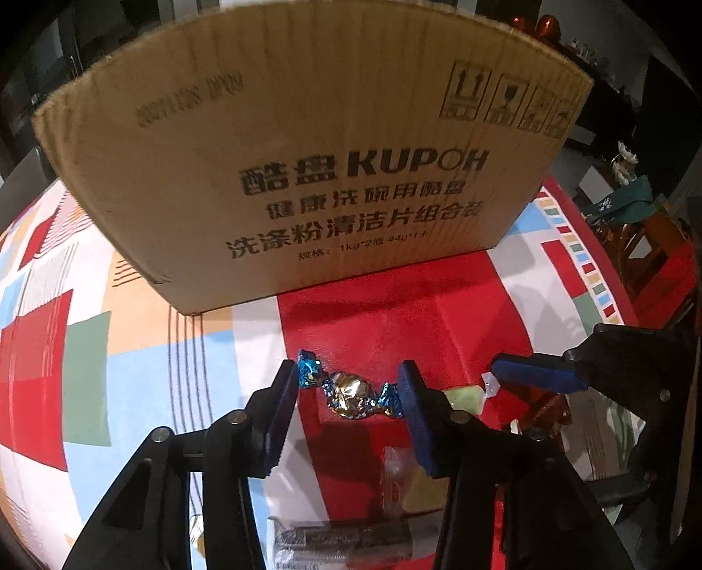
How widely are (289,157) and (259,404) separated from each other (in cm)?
8.5

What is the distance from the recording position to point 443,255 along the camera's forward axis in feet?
0.582

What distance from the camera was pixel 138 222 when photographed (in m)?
0.078

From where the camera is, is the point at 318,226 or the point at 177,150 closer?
the point at 177,150

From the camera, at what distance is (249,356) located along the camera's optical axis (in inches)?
5.83

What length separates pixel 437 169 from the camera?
0.101m

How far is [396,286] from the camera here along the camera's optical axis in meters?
0.173

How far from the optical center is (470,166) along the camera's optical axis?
0.335ft

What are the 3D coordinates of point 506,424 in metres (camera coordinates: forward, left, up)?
(0.131, -0.098, -0.077)

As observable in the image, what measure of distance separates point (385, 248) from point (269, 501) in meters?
0.156

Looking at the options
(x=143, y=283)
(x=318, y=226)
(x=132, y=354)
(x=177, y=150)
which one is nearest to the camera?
(x=177, y=150)

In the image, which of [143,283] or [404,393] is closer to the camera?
[404,393]

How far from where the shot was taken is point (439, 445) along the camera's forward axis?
0.068m

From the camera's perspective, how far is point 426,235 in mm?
146

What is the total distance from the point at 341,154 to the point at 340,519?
170 mm

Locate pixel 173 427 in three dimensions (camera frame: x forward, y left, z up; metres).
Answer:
(0.124, 0.106, -0.078)

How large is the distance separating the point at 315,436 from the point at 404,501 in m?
0.060

